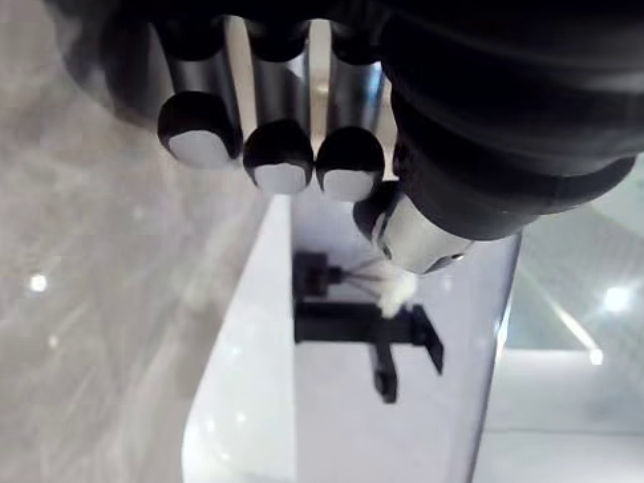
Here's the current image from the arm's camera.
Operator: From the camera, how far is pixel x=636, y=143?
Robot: 5.1 centimetres
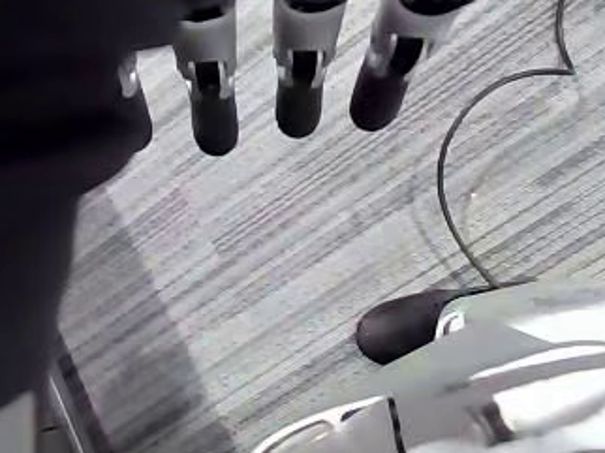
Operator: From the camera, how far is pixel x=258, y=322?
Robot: 65.6 centimetres
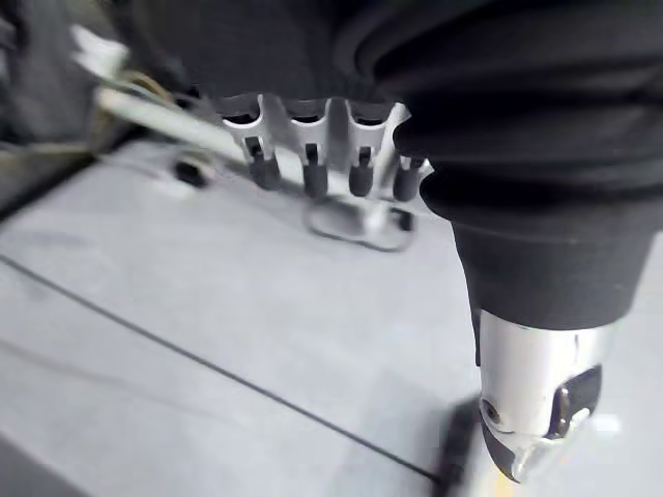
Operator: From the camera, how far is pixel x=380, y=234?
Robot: 65.5 centimetres
